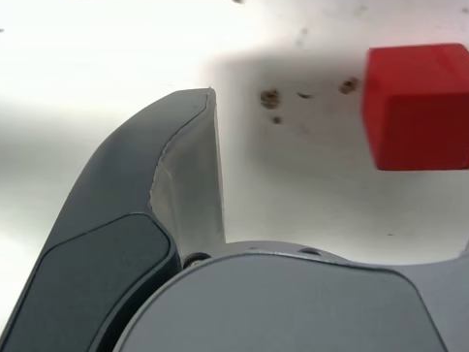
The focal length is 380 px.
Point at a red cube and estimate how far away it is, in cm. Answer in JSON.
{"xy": [430, 97], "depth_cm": 13.6}
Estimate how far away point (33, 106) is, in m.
0.22
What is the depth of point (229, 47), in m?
0.18
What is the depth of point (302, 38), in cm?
17.5
